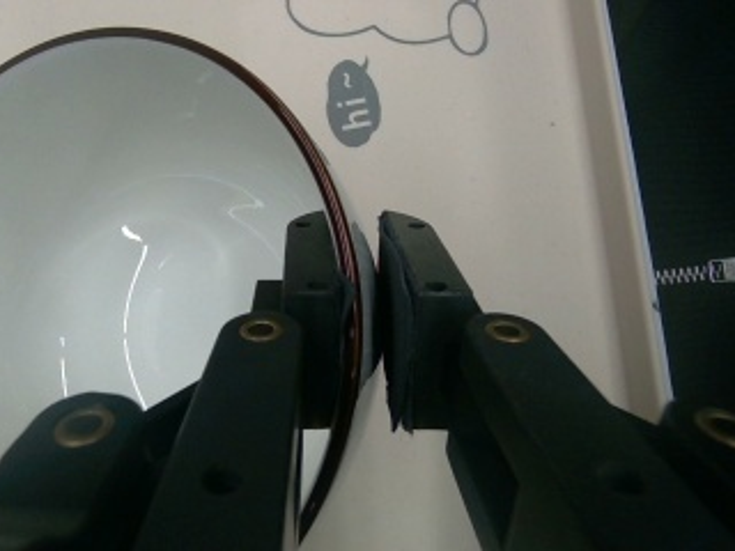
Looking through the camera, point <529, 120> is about 0.178 m away.
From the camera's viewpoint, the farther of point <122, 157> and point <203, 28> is point <203, 28>.
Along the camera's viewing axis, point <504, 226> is 0.172 m out.
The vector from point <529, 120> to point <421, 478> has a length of 0.125 m.
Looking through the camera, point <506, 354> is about 0.072 m away.
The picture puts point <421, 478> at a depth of 0.157 m.
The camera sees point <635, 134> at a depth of 0.187 m.
